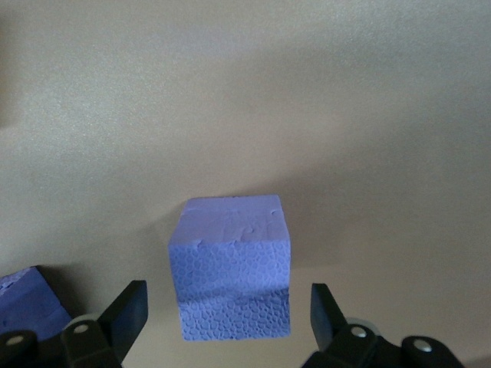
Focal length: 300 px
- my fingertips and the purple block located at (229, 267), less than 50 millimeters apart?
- Yes.
